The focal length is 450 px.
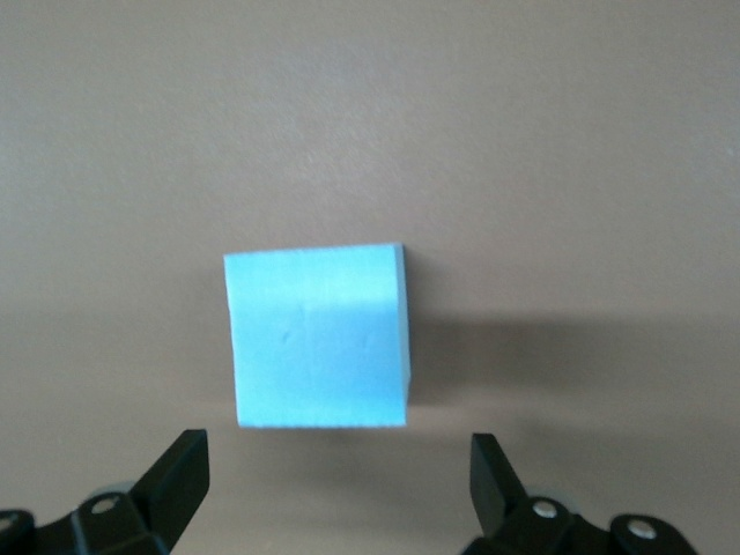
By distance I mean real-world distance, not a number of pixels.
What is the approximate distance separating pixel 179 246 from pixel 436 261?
125 millimetres

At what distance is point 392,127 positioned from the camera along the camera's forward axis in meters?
0.20

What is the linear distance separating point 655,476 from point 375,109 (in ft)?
0.69

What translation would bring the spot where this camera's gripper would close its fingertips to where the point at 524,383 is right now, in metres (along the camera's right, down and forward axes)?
(0.081, -0.012, 0.043)

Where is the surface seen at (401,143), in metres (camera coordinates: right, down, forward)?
(0.013, -0.061, 0.203)

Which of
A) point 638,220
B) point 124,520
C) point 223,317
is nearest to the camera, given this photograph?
point 124,520

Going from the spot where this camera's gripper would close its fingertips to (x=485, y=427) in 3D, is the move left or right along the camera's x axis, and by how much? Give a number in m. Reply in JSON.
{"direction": "right", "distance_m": 0.064}

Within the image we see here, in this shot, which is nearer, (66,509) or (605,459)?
(605,459)

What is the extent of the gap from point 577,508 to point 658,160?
163mm

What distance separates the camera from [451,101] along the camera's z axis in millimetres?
199

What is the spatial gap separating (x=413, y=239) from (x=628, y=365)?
113 mm

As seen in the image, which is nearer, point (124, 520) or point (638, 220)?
point (124, 520)

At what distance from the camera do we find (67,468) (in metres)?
0.24

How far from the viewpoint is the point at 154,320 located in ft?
0.73

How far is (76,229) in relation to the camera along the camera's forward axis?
0.22 m

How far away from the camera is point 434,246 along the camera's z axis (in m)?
0.20

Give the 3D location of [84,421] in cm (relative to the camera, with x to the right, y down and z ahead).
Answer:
(-15.1, 7.5, 23.2)

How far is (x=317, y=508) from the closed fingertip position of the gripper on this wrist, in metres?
0.08

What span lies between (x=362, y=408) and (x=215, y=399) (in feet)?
0.35

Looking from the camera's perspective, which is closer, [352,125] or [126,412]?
[352,125]

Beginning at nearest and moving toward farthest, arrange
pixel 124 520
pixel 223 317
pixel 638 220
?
pixel 124 520 → pixel 638 220 → pixel 223 317

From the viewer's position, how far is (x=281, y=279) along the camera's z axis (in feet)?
0.49

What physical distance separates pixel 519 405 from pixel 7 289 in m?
0.26

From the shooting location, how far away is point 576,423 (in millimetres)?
205

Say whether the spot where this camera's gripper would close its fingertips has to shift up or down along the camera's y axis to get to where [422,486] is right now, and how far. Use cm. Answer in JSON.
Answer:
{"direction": "down", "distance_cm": 4.1}

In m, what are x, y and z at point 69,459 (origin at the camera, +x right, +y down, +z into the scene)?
(-0.161, 0.096, 0.235)

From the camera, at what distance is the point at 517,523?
100 millimetres
